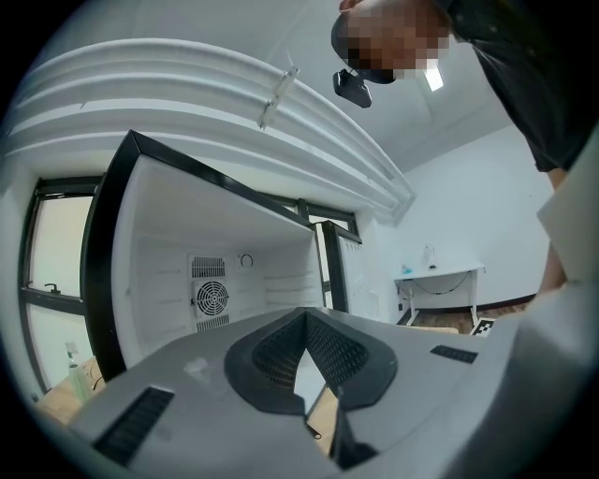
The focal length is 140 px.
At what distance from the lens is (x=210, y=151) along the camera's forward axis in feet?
2.32

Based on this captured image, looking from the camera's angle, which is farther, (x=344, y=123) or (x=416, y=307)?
(x=416, y=307)

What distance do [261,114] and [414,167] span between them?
2649 mm

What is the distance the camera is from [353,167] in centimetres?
123.6

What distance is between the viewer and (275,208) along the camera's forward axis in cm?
24.4

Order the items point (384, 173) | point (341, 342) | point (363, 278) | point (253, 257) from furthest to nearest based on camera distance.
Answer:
1. point (384, 173)
2. point (363, 278)
3. point (253, 257)
4. point (341, 342)

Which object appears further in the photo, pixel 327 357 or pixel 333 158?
pixel 333 158

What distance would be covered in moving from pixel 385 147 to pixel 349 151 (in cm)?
197.7

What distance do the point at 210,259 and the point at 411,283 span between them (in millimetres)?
2550

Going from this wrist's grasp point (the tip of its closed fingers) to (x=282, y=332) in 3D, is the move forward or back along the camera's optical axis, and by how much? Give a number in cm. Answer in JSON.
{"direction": "back", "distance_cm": 3.1}

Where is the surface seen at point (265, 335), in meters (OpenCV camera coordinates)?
(-0.020, 0.054, 0.069)

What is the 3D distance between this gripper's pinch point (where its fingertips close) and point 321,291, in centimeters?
26.5

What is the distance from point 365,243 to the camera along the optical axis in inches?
69.27

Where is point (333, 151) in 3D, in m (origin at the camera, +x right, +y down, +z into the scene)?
(0.257, -0.706, 1.017)

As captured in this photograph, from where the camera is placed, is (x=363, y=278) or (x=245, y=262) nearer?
(x=245, y=262)

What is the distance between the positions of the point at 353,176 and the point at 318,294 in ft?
4.69

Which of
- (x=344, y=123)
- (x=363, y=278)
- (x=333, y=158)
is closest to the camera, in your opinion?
(x=363, y=278)

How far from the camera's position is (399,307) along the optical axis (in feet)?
5.70

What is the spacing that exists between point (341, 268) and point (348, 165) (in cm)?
117.9

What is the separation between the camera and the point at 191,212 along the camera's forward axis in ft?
0.54

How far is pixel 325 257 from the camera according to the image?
385 millimetres

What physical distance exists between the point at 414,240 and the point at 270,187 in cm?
234.5

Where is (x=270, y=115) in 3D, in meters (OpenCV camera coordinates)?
(-0.186, -0.727, 0.666)

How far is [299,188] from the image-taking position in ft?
3.92

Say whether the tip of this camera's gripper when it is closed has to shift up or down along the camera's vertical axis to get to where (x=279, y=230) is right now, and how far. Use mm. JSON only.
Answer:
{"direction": "up", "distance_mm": 71}

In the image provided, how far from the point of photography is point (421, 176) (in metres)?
1.88

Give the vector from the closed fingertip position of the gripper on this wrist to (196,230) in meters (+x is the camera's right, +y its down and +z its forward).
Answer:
(-0.203, -0.068, 0.116)
